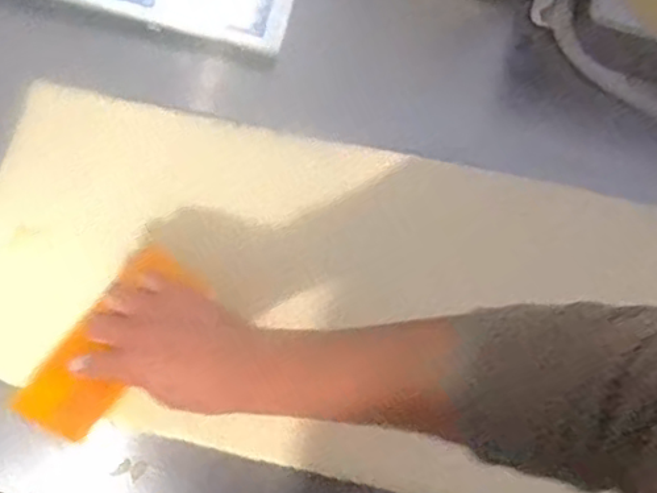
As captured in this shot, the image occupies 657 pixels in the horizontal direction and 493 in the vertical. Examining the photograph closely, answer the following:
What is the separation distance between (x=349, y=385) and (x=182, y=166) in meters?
0.33

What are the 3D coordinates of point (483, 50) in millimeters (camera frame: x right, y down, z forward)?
(164, -218, 884)

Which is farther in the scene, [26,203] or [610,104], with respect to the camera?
[610,104]

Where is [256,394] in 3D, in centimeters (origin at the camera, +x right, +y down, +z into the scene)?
(-5.4, 10.5, 54.4)

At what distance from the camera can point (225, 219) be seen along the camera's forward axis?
73.9 centimetres

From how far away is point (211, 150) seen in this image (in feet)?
2.46

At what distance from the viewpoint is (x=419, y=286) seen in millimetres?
827

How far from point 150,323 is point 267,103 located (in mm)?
466

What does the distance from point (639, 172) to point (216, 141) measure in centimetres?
47.8

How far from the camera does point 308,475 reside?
69.4 centimetres

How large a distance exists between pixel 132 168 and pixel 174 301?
0.679ft

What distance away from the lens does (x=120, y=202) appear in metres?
0.73

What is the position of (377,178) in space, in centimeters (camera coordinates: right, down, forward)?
(4.4, -6.9, 78.5)

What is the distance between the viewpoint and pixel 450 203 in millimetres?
796

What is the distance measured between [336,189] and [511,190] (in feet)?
0.55

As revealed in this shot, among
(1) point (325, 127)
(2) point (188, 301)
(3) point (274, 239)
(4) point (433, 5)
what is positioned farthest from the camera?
(1) point (325, 127)

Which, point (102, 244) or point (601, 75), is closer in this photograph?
point (102, 244)

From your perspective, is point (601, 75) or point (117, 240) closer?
point (117, 240)

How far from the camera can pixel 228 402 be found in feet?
1.81

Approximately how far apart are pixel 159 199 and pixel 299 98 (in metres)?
0.28

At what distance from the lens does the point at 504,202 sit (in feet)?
2.59

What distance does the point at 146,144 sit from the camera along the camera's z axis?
0.73 m

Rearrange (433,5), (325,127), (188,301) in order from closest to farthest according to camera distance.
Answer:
1. (188,301)
2. (433,5)
3. (325,127)
